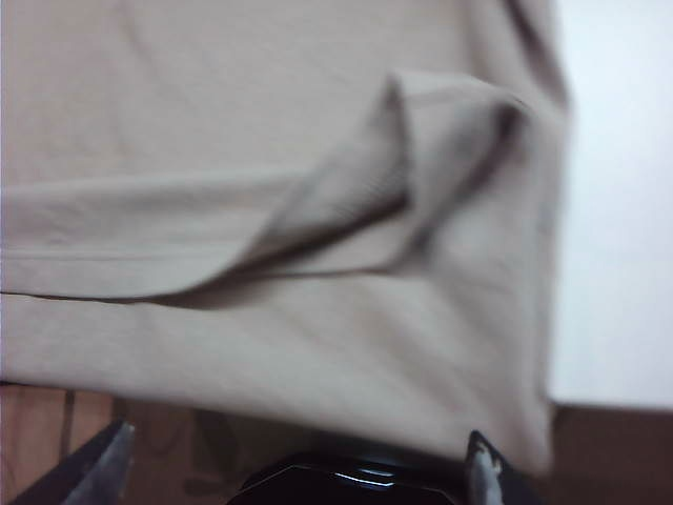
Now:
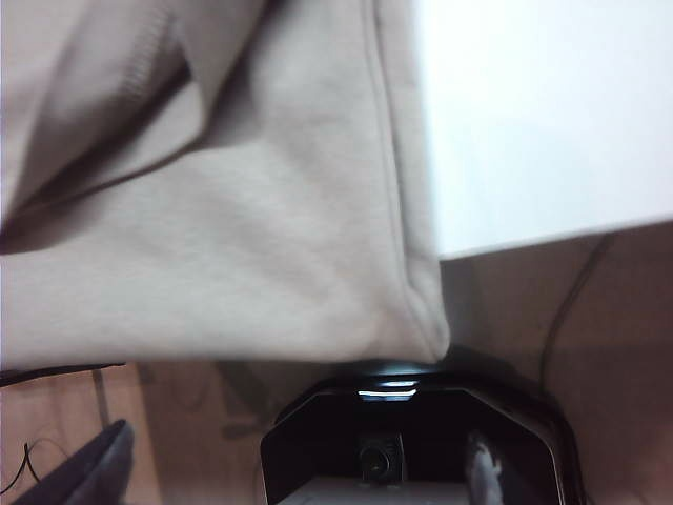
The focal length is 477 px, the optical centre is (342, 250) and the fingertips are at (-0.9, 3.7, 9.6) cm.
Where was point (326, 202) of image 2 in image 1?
[474, 340]
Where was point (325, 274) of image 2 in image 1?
[462, 391]
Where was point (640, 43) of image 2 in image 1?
out of view
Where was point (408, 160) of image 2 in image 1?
[547, 329]
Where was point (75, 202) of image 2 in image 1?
[247, 282]
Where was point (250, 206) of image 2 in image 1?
[406, 326]
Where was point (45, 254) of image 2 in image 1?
[208, 314]
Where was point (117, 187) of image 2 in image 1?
[289, 281]
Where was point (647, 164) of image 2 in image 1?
out of view
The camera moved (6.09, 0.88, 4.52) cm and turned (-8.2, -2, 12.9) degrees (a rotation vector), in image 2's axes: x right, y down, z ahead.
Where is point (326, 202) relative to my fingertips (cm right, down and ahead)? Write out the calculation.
Same point in image 1: (474, 340)
Lens distortion: small
With the camera's turn undone = (474, 340) rotated by (8.2, 2, -12.9) degrees = (499, 238)
Parallax in x = 499 - 326 = 173 px
Pixels from centre = 499 - 342 = 157 px
Depth = (focal length * move right - pixels from centre * move ahead) / parallax = (477 * 6.09 - 157 * 4.52) / 173 = (2904.93 - 709.64) / 173 = 2195.29 / 173 = 12.7 cm
Right of the camera = (x - centre x) * depth / focal length = (326 - 342) * 12.7 / 477 = -0.4 cm
Down from the camera = (y - centre y) * depth / focal length = (202 - 250) * 12.7 / 477 = -1.3 cm
From the fingertips = (right, down, depth) - fingertips = (-0.4, -1.3, 12.7) - (-0.9, 3.7, 9.6) = (0.5, -5.0, 3.1) cm
Between the fingers? no
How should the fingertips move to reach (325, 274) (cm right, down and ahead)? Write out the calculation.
Same point in image 1: (462, 391)
Lens distortion: small
With the camera's turn undone = (462, 391) rotated by (8.2, 2, -12.9) degrees = (497, 290)
Parallax in x = 497 - 325 = 172 px
Pixels from centre = 497 - 342 = 155 px
Depth = (focal length * move right - pixels from centre * move ahead) / parallax = (477 * 6.09 - 155 * 4.52) / 172 = (2904.93 - 700.6) / 172 = 2204.33 / 172 = 12.8 cm
Right of the camera = (x - centre x) * depth / focal length = (325 - 342) * 12.8 / 477 = -0.5 cm
Down from the camera = (y - centre y) * depth / focal length = (274 - 250) * 12.8 / 477 = 0.6 cm
From the fingertips = (right, down, depth) - fingertips = (-0.5, 0.6, 12.8) - (-0.9, 3.7, 9.6) = (0.4, -3.1, 3.2) cm
Between the fingers? no
